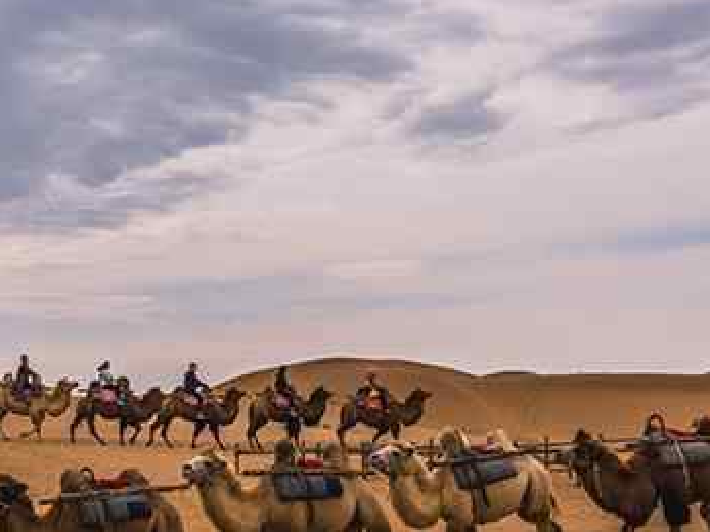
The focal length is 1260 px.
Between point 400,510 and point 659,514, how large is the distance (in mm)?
10599

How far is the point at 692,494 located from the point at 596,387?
2000 inches

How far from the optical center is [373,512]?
15.8 m

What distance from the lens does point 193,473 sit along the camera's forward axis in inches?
559

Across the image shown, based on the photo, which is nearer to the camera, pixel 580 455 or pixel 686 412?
pixel 580 455

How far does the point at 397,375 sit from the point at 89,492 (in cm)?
6183

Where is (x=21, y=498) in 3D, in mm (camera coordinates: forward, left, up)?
(13334, 3580, -2497)

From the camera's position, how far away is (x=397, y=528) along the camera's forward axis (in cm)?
2306

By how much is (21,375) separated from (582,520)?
18265 millimetres

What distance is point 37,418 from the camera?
3551 cm

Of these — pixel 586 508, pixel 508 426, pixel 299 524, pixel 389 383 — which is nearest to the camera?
pixel 299 524

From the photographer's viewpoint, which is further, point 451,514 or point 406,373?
point 406,373

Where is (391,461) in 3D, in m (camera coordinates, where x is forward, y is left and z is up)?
(15.62, -0.45, -2.42)

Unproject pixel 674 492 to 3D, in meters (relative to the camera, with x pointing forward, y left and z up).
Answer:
(17.17, -4.28, -3.04)

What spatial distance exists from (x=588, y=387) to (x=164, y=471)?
42.4 m

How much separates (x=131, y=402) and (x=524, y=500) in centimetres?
2062

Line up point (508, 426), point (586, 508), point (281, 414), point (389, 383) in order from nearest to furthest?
point (586, 508), point (281, 414), point (508, 426), point (389, 383)

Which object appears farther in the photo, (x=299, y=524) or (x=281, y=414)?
(x=281, y=414)

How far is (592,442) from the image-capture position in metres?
16.9

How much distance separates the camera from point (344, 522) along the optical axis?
51.3 feet

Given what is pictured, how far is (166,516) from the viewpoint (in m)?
14.4

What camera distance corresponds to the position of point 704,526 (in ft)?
74.2

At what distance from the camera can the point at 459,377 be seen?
78.6m
